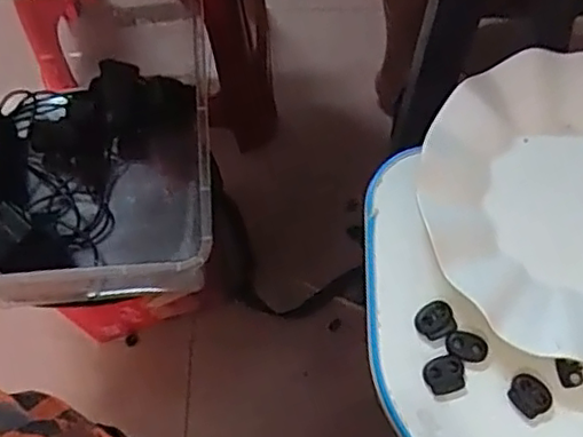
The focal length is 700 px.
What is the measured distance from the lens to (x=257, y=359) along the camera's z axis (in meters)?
1.077

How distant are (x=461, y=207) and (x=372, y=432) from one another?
0.711 meters

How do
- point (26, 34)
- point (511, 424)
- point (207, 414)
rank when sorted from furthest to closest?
point (207, 414) > point (26, 34) > point (511, 424)

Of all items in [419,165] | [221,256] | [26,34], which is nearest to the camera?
[419,165]

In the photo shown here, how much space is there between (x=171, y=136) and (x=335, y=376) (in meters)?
0.481

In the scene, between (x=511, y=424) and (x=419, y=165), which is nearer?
(x=511, y=424)

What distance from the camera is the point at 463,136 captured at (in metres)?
0.410

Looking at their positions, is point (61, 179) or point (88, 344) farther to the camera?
point (88, 344)

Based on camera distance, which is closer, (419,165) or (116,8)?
(419,165)

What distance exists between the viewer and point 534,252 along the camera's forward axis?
39.1 centimetres

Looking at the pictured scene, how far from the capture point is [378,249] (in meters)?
0.396

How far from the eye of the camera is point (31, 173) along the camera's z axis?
76.1cm

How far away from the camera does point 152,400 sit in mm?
1070

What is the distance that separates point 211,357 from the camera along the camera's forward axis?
3.533ft

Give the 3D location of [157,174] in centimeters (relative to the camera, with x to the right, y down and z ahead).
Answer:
(-14.5, -4.8, 76.5)

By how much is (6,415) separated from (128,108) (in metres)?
0.495

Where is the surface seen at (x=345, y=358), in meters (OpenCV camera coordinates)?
(0.082, 0.213, 1.066)

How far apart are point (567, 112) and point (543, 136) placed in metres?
0.021

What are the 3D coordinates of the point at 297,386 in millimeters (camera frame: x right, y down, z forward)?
(9, 254, 1065)

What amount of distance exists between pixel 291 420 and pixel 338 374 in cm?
9.8

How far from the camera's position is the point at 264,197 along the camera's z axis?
1275 millimetres

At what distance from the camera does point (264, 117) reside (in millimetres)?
1141

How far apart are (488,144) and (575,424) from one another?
162 mm
